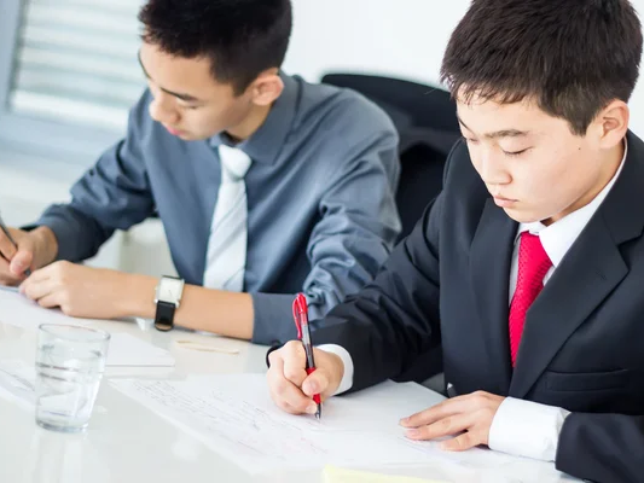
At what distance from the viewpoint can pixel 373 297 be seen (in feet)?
5.19

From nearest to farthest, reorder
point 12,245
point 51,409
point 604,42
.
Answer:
point 51,409 < point 604,42 < point 12,245

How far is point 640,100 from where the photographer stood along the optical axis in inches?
87.2

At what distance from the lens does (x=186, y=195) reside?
2069 millimetres

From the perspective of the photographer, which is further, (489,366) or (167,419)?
(489,366)

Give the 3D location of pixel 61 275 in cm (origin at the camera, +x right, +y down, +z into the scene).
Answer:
(-42, 5, 160)

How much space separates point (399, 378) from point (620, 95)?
599 mm

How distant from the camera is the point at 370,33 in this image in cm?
279

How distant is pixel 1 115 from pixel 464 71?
2.46 metres

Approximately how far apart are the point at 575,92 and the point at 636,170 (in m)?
0.16

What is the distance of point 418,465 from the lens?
1148 millimetres

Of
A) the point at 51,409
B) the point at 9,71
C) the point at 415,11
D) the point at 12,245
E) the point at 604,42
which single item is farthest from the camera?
the point at 9,71

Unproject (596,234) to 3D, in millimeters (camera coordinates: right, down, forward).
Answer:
(363, -9, 1330)

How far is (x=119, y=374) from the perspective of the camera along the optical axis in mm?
1299

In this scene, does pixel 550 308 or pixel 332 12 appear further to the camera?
pixel 332 12

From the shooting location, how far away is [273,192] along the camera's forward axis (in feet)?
6.47

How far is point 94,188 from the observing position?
84.6 inches

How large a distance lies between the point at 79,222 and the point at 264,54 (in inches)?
20.6

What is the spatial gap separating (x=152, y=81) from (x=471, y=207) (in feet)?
2.16

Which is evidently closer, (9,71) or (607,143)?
(607,143)

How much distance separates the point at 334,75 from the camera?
2.36m

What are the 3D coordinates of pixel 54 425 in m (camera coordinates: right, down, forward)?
(-0.29, 0.20, 1.07)

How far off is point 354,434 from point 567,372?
325 mm
